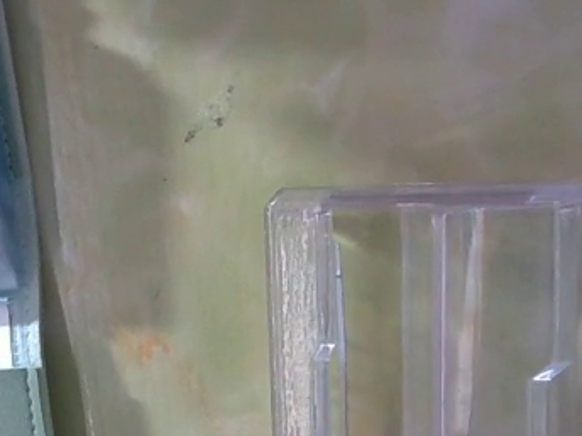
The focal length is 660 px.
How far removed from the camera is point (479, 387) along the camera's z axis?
0.468ft

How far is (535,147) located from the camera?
140mm

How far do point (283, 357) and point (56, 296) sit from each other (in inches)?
2.21

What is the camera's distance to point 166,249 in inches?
6.07

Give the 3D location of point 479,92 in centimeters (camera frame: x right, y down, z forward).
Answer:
(4.0, -2.7, 14.2)

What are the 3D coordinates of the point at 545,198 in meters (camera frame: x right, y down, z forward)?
(0.055, -0.004, 0.140)

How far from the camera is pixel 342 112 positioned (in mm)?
147

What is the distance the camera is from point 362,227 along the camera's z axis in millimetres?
147

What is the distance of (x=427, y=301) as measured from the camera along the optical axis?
145 mm

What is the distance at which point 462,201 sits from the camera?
14.3 cm

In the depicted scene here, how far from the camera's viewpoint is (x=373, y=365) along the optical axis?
147 mm

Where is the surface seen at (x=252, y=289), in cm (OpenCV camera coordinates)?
(-0.9, 1.7, 15.1)

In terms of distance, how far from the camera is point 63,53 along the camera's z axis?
0.157 meters

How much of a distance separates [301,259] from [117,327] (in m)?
0.047

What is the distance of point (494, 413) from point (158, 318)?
0.264 feet

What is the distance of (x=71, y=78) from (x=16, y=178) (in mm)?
26

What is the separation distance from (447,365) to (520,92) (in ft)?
0.202
